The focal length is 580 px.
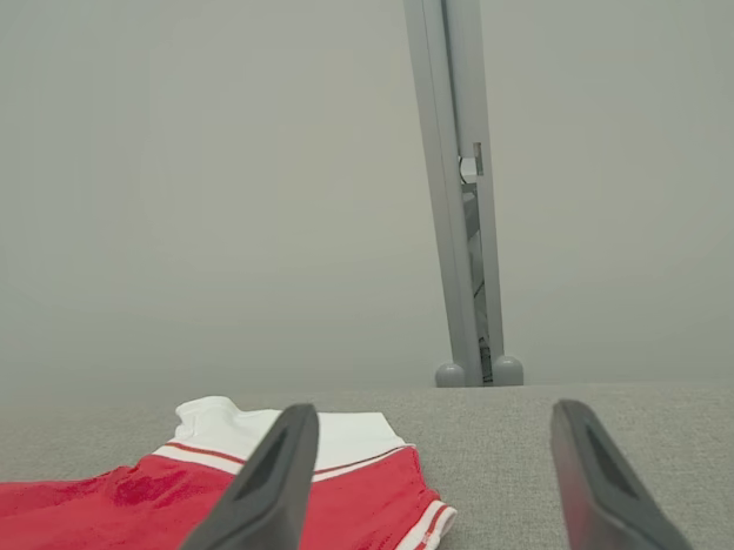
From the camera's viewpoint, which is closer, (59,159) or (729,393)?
(729,393)

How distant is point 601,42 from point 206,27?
0.406 m

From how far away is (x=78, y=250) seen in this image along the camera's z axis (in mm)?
805

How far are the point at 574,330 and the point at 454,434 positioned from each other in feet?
1.258

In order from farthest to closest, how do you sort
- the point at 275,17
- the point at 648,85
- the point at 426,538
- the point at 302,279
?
the point at 302,279, the point at 275,17, the point at 648,85, the point at 426,538

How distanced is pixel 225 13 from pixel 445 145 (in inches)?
10.35

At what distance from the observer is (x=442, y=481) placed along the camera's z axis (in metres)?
0.311

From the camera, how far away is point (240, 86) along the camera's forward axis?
2.242 feet

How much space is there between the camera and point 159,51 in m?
0.693

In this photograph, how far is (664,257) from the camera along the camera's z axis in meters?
0.633

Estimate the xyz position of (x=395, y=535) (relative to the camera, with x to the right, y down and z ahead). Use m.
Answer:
(0.012, 0.119, 0.252)

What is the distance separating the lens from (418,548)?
242 mm

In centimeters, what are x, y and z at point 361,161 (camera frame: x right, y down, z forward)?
(-0.5, -12.4, 67.9)

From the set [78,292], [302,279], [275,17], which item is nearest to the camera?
[275,17]

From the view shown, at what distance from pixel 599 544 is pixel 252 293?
716mm

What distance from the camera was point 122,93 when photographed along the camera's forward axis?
72.0 cm

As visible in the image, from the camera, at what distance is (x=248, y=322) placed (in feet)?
2.571

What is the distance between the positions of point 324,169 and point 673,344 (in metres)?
0.461

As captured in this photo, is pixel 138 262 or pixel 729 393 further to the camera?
pixel 138 262

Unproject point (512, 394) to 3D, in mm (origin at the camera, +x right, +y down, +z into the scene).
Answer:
(107, 87, 415)

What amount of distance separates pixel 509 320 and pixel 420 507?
0.471 m

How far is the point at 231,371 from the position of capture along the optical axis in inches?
32.18

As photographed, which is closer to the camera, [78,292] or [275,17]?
[275,17]
